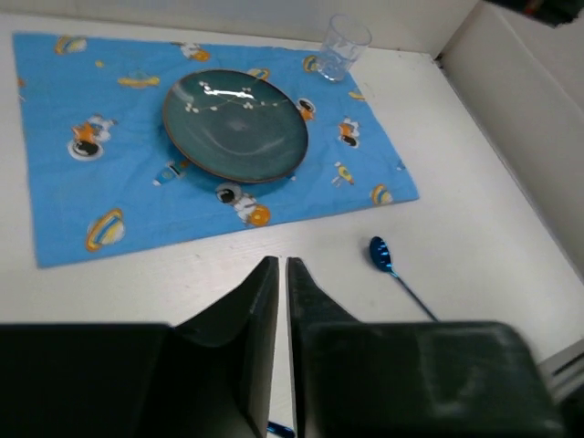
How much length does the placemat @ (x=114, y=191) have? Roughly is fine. 55 centimetres.
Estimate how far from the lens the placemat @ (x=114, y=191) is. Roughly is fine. 43 centimetres.
